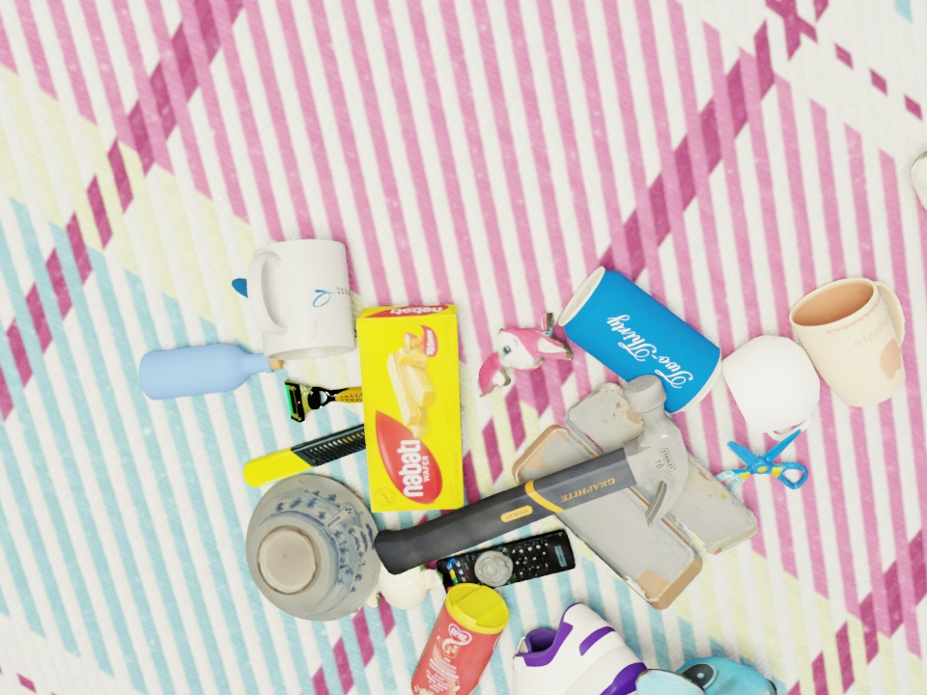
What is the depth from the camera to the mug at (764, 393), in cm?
85.2
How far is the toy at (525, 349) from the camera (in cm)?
84.8
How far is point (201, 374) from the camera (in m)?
0.836
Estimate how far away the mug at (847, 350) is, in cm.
84.5
